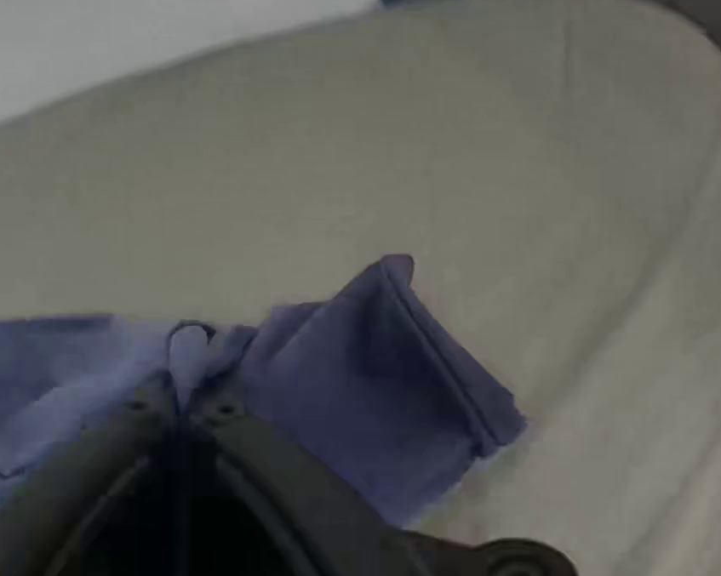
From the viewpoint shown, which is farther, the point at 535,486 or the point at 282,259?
the point at 282,259

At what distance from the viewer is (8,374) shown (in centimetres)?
31.9

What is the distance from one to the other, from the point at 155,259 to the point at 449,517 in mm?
332

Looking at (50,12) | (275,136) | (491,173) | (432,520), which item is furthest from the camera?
(50,12)

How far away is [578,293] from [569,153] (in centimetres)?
15.8

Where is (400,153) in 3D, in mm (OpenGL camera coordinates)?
(44, 132, -481)

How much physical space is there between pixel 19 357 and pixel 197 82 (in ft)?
1.69

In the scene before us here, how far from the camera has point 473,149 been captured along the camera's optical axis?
1.536 feet

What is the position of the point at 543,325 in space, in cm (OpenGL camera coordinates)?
(13.2, -3.1, -34.3)

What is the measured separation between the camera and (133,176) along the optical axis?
51.6cm

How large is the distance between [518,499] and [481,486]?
0.03 meters

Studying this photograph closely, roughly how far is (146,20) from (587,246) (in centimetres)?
79.1

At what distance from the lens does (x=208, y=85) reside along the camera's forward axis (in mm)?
649

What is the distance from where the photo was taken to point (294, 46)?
2.286ft

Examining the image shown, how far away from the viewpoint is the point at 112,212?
0.48 m

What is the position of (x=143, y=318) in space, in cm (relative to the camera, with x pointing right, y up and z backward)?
(-17.9, -3.1, -38.1)

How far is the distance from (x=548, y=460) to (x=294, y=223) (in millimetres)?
288

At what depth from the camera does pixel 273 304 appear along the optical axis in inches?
15.02

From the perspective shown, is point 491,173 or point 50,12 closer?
point 491,173

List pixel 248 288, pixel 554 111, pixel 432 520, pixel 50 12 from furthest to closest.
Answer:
1. pixel 50 12
2. pixel 554 111
3. pixel 248 288
4. pixel 432 520

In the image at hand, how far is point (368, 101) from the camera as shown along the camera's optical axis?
556mm

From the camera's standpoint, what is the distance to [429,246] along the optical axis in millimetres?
401

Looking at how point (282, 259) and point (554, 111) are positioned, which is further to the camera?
point (554, 111)
